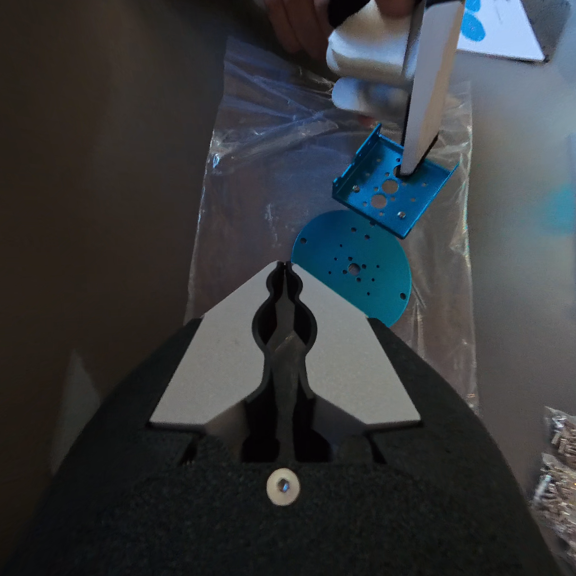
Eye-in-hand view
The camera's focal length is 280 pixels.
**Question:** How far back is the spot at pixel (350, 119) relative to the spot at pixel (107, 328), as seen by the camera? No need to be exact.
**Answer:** 7cm

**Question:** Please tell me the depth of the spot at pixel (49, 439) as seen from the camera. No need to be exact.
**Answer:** 11cm

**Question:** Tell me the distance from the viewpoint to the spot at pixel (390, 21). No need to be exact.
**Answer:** 13cm

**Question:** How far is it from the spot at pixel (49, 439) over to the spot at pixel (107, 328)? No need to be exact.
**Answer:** 5cm

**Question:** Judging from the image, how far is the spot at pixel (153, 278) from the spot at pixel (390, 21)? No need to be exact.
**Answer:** 17cm

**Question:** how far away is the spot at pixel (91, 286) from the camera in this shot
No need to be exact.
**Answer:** 13cm

